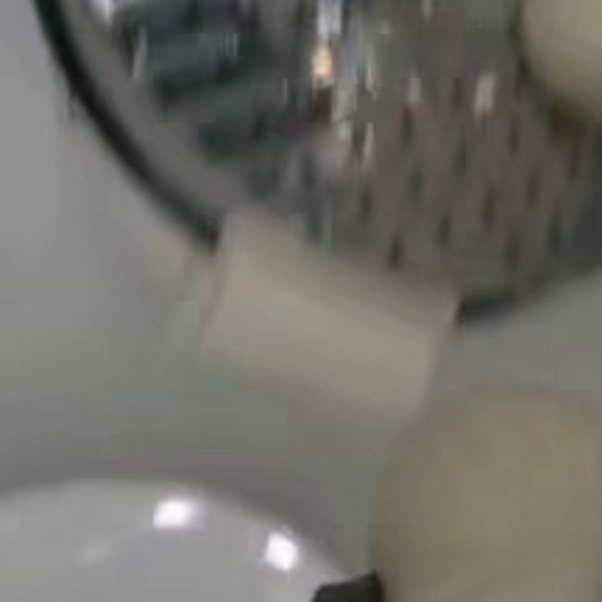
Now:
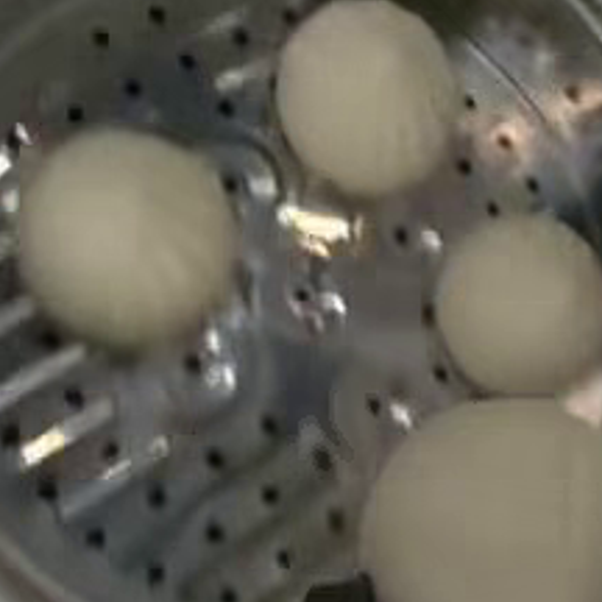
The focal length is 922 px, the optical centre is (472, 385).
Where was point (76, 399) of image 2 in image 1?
[192, 21]
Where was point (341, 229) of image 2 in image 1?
out of view
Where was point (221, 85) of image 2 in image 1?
out of view
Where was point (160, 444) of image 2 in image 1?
[263, 79]
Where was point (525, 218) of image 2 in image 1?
out of view
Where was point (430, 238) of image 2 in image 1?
out of view
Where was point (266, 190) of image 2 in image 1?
out of view
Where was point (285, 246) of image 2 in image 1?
out of view
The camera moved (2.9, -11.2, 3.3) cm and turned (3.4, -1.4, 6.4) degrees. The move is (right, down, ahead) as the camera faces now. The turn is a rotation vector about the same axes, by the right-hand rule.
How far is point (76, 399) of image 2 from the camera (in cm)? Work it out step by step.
Same point in image 1: (192, 21)
Lens distortion: small
Without the rotation = (192, 21) rotated by (-3.4, 1.4, -6.4) degrees = (187, 116)
Disparity in y = 116 - 399 = -283 px
Pixels from centre = 116 - 385 = -269 px
Depth = (focal length * move down - pixels from centre * move ahead) / disparity = (922 * (-11.2) - (-269) * 3.3) / (-283) = (-10326.4 - (-887.7)) / (-283) = -9438.7 / (-283) = 33.4 cm
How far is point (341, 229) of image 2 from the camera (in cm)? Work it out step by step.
Same point in image 1: out of view, so can't triangulate
Depth by eye: about 37.7 cm
